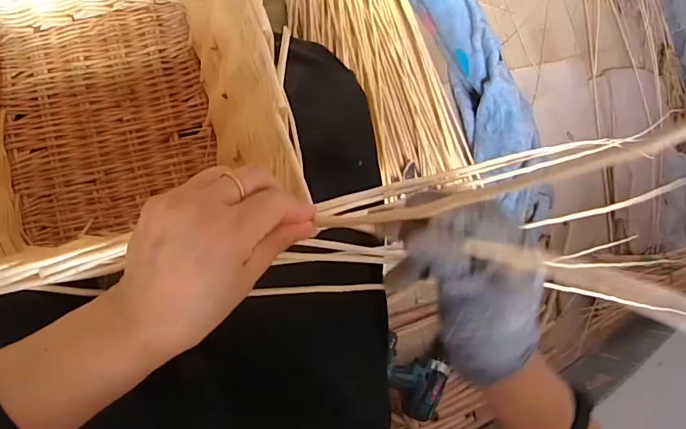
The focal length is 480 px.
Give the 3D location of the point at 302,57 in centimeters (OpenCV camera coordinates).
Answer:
(-3.0, -12.8, 38.1)

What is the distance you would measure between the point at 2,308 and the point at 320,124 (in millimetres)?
303

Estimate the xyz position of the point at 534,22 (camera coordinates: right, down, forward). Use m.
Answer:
(0.470, -0.421, 1.006)

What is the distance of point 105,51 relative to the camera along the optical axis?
51.7 centimetres

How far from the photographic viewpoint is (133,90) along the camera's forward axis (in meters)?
0.53

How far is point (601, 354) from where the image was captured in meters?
1.03

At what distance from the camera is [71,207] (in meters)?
0.51

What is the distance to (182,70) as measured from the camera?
55.4 cm

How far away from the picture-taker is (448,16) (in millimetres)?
838

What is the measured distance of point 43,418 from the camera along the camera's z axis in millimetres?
197

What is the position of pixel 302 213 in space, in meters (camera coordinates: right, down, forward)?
(-0.023, 0.000, 0.279)

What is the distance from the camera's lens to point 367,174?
376 mm

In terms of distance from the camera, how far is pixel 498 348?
256 millimetres
